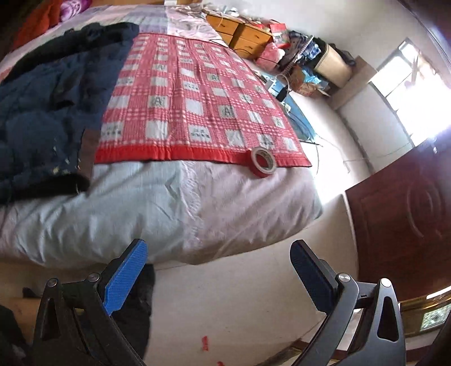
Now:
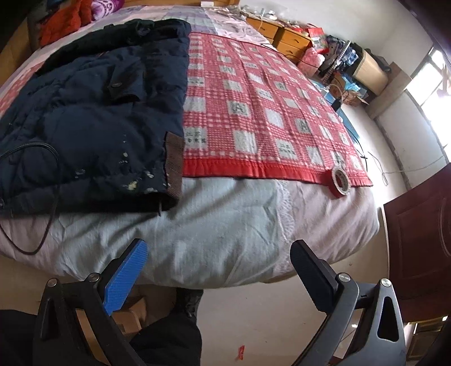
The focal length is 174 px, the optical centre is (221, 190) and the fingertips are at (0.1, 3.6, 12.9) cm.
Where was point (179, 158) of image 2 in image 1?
[93, 148]
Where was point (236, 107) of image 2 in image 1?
[156, 101]
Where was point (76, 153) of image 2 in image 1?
[25, 150]
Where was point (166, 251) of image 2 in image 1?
[83, 224]
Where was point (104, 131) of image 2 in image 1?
[44, 132]
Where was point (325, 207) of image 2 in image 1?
[241, 185]
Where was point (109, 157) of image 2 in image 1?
[45, 151]
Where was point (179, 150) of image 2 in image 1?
[93, 141]
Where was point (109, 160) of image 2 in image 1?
[45, 153]
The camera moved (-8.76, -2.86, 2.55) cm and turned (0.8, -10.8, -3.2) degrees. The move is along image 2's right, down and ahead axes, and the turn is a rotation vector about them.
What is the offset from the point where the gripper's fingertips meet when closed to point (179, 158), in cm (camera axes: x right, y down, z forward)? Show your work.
In image 1: (93, 148)
Lens distortion: too large to triangulate
Depth ≈ 19.8 cm
Right of the camera ≈ -4.8 cm
Down from the camera ≈ -3.8 cm
From the fingertips = (right, down, depth) − fingertips = (-4.8, -3.8, 19.8) − (0.1, 3.6, 12.9) = (-4.9, -7.4, 6.9) cm
Between the fingers? no
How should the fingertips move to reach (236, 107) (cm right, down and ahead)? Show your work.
In image 1: (156, 101)
Lens distortion: too large to triangulate
Depth ≈ 28.6 cm
Right of the camera ≈ 2.8 cm
Down from the camera ≈ -14.9 cm
From the fingertips = (right, down, depth) − fingertips = (2.8, -14.9, 28.6) − (0.1, 3.6, 12.9) = (2.7, -18.5, 15.7) cm
Between the fingers? no
